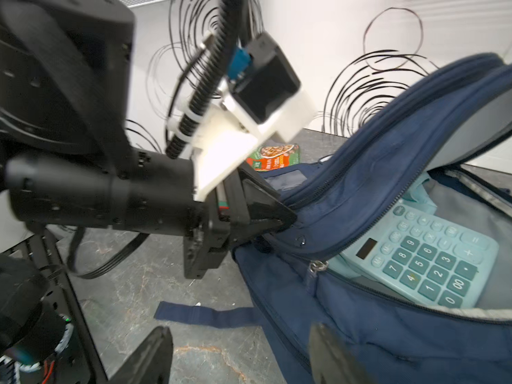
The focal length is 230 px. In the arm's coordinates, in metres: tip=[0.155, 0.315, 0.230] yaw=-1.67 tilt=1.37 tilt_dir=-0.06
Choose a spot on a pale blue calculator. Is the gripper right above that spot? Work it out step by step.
Pale blue calculator: pixel (430, 258)
Going straight down, the gripper lands: below the picture
Offset right in the picture ≈ 0.190 m
Offset up in the picture ≈ 0.117 m
Picture right, in the arm's axes = (cos(yaw), sin(yaw)) = (cos(-1.67), sin(-1.67)) = (-0.099, -0.995)
Picture up, in the arm's axes = (-sin(yaw), cos(yaw)) = (0.995, -0.099)
Move = offset right × picture right + offset up × picture up = 0.190 × (-0.099, -0.995) + 0.117 × (0.995, -0.099) = (0.098, -0.201) m
Goal = tip + move = (0.155, 0.315) + (0.098, -0.201) = (0.253, 0.114) m
Distance to move = √(0.098² + (-0.201)²) = 0.224 m
Lined up (within 0.02 m)? 0.224 ≥ 0.02, so no
